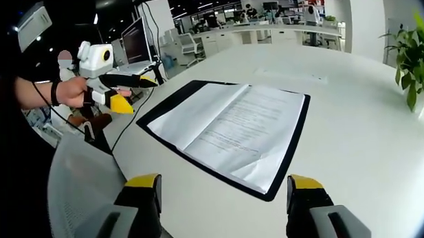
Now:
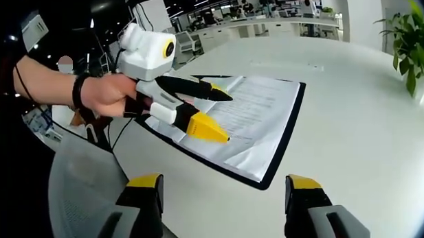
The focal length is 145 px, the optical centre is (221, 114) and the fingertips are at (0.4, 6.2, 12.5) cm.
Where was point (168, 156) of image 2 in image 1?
[171, 162]
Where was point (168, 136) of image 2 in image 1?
[172, 143]
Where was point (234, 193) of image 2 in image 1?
[239, 203]
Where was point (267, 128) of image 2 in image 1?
[273, 141]
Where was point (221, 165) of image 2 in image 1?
[227, 176]
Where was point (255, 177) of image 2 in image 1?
[261, 190]
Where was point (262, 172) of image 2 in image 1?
[268, 184]
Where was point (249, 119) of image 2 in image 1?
[255, 131]
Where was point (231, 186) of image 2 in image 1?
[236, 197]
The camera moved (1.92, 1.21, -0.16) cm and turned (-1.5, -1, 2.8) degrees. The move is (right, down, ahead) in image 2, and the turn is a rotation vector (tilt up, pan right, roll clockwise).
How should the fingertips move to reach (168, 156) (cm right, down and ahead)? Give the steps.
Same point in image 1: (171, 162)
Lens distortion: small
Corrected for the turn = (171, 162) rotated by (1.5, 1, -2.8) degrees = (176, 160)
Disparity in x = 176 - 168 = 8 px, too small to triangulate
Depth ≈ 28.7 cm
Right of the camera ≈ -11.3 cm
Down from the camera ≈ 8.8 cm
From the fingertips = (right, down, depth) - fingertips = (-11.3, 8.8, 28.7) - (0.4, 6.2, 12.5) = (-11.7, 2.6, 16.2) cm
Between the fingers? no
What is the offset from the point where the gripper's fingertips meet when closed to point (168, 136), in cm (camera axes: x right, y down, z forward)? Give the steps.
Same point in image 1: (172, 143)
Lens distortion: small
Corrected for the turn = (172, 143) rotated by (1.5, 1, -2.8) degrees = (176, 141)
Disparity in x = 176 - 168 = 8 px, too small to triangulate
Depth ≈ 32.5 cm
Right of the camera ≈ -12.5 cm
Down from the camera ≈ 5.2 cm
From the fingertips = (right, down, depth) - fingertips = (-12.5, 5.2, 32.5) - (0.4, 6.2, 12.5) = (-12.9, -1.0, 20.0) cm
Between the fingers? no
